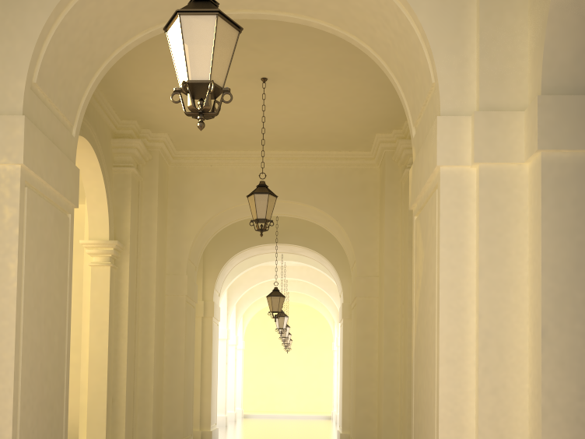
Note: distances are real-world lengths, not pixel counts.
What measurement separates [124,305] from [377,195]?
18.9 ft

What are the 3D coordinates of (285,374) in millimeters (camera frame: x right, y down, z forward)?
(-380, 9167, 39864)

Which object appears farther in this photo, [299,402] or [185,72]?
[299,402]

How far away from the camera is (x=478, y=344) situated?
5.56 m

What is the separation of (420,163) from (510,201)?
3.94 ft

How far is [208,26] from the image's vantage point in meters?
4.41

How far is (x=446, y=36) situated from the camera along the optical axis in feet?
20.6

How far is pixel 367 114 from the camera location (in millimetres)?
12878

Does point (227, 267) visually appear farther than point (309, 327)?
No

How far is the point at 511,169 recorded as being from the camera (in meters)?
5.88

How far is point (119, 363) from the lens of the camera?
12.2 metres

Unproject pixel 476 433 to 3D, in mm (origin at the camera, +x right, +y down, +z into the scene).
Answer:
(1520, 1741, 5419)

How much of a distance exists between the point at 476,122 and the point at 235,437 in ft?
57.4

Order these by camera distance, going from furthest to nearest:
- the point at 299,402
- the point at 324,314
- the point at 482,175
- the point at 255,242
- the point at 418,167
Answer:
1. the point at 299,402
2. the point at 324,314
3. the point at 255,242
4. the point at 418,167
5. the point at 482,175

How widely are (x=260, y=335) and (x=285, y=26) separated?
1257 inches

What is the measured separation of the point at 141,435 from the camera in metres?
12.7

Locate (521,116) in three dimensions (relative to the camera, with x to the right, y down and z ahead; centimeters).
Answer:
(189, -82, 595)

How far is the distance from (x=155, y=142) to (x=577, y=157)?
9.74 m

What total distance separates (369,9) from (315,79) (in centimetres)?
455

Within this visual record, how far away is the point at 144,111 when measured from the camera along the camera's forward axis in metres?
12.9

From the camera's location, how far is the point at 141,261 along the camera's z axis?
13472 millimetres

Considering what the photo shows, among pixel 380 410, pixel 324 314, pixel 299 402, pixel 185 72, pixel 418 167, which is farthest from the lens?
pixel 299 402

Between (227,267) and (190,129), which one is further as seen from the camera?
(227,267)
